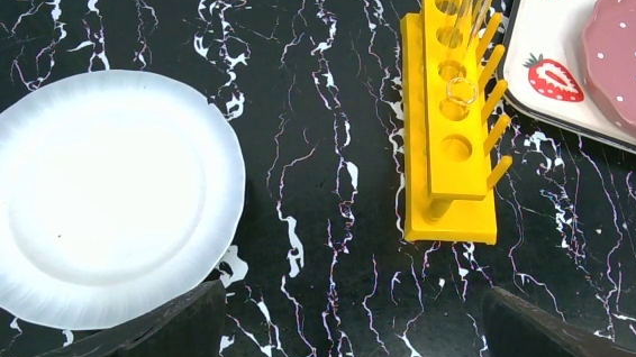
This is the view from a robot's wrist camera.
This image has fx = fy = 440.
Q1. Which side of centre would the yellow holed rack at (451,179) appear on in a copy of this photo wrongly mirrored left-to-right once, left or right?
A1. left

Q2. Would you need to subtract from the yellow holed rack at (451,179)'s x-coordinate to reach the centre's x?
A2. yes

